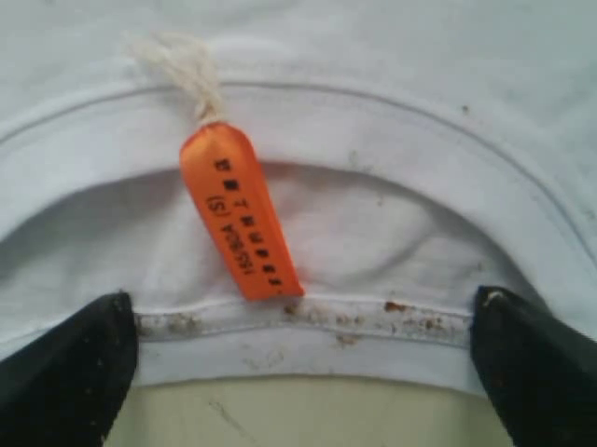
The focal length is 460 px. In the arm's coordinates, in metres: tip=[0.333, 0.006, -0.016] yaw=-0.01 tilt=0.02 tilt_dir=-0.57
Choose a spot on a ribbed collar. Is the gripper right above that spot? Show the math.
Ribbed collar: pixel (308, 337)
Going straight down, the gripper lands at: (302, 317)
Gap right in the picture ≈ 0.002 m
Gap up in the picture ≈ -0.007 m
Picture right, in the arm's axes = (cos(yaw), sin(yaw)) = (cos(-0.01), sin(-0.01)) = (1.000, -0.010)
Picture up, in the arm's axes = (-sin(yaw), cos(yaw)) = (0.010, 1.000)
Move = gap right × picture right + gap up × picture up = 0.002 × (1.000, -0.010) + (-0.007) × (0.010, 1.000) = (0.002, -0.007) m
Goal = tip + move = (0.333, 0.006) + (0.002, -0.007) = (0.335, -0.001) m
Distance to move = √(0.002² + (-0.007)²) = 0.007 m
Lined up (within 0.02 m)? 0.007 < 0.02, so yes
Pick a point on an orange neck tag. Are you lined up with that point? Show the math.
Orange neck tag: pixel (238, 214)
Going straight down, the gripper lands at: (302, 317)
Gap right in the picture ≈ -0.014 m
Gap up in the picture ≈ 0.036 m
Picture right, in the arm's axes = (cos(yaw), sin(yaw)) = (cos(-0.01), sin(-0.01)) = (1.000, -0.010)
Picture up, in the arm's axes = (-sin(yaw), cos(yaw)) = (0.010, 1.000)
Move = gap right × picture right + gap up × picture up = -0.014 × (1.000, -0.010) + 0.036 × (0.010, 1.000) = (-0.014, 0.036) m
Goal = tip + move = (0.333, 0.006) + (-0.014, 0.036) = (0.319, 0.042) m
Distance to move = √((-0.014)² + 0.036²) = 0.039 m
Lined up (within 0.02 m)? 0.039 ≥ 0.02, so no
